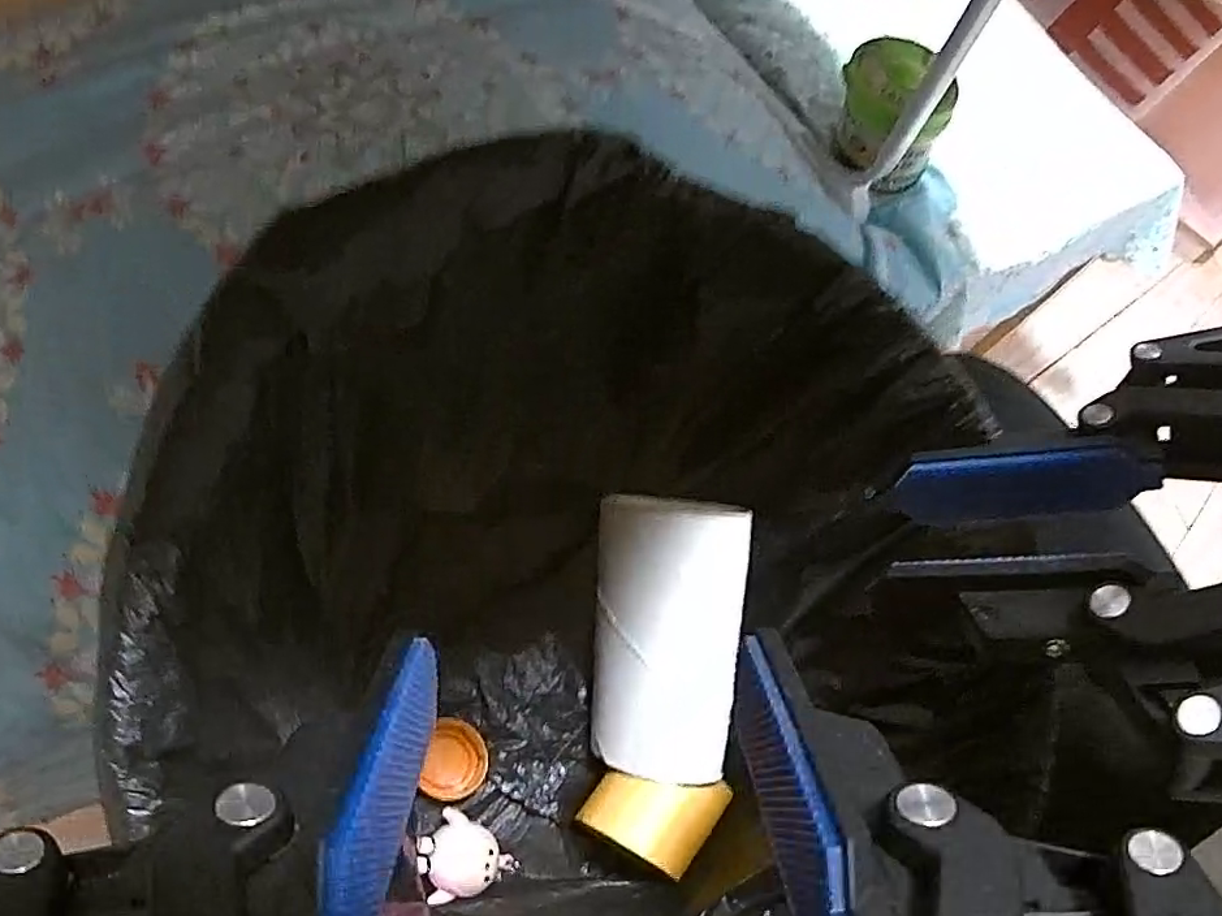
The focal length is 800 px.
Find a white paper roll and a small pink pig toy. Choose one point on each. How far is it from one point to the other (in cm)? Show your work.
White paper roll: pixel (668, 653), depth ≈ 27.5 cm
Small pink pig toy: pixel (466, 855), depth ≈ 25.8 cm
Offset in the image plane ≈ 10.2 cm
Depth offset = 27.5 - 25.8 = 1.7 cm
Total distance = √(offset in the image plane² + depth offset²) = √(10.2² + 1.7²) = 10.3 cm
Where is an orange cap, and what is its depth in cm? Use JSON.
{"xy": [453, 757], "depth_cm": 27.5}
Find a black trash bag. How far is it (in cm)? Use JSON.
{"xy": [333, 400], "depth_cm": 16.3}
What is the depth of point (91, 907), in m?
0.062
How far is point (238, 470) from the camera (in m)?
0.142
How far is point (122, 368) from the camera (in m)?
0.290
